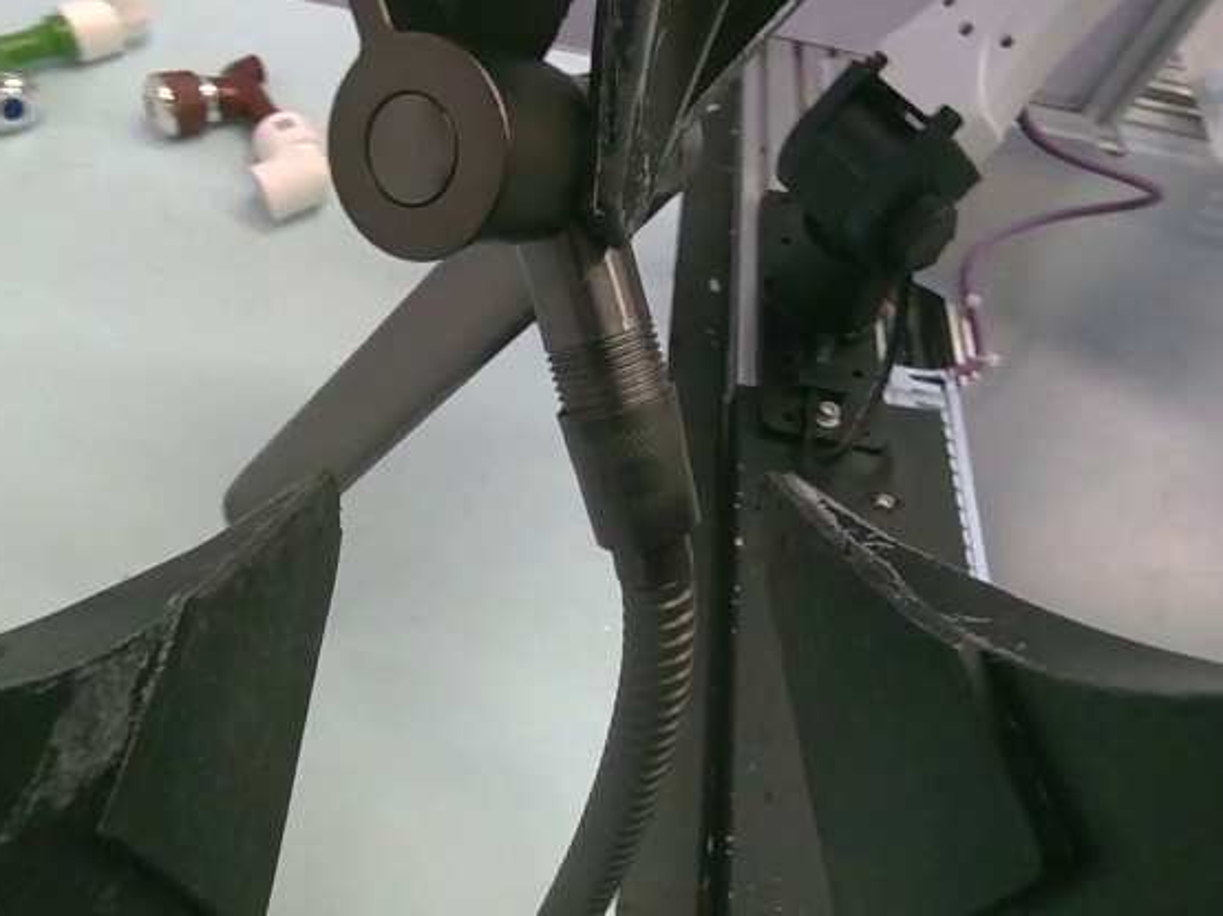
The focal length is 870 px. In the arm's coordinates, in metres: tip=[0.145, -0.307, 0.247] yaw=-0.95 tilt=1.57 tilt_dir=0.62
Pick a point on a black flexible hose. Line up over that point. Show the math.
Black flexible hose: pixel (656, 630)
Where the gripper would land: (486, 824)
Gap right in the picture ≈ 0.023 m
Gap up in the picture ≈ -0.012 m, after correcting for the viewing angle (in raw pixels, the point is above the landing spot)
Picture right, in the arm's axes = (cos(yaw), sin(yaw)) = (cos(-0.95), sin(-0.95)) = (0.582, -0.813)
Picture up, in the arm's axes = (-sin(yaw), cos(yaw)) = (0.813, 0.582)
Move = gap right × picture right + gap up × picture up = 0.023 × (0.582, -0.813) + (-0.012) × (0.813, 0.582) = (0.004, -0.026) m
Target = tip + move = (0.145, -0.307) + (0.004, -0.026) = (0.149, -0.333) m
Distance to move = √(0.004² + (-0.026)²) = 0.026 m
Lined up before the move (within 0.02 m)? 0.026 ≥ 0.02, so no
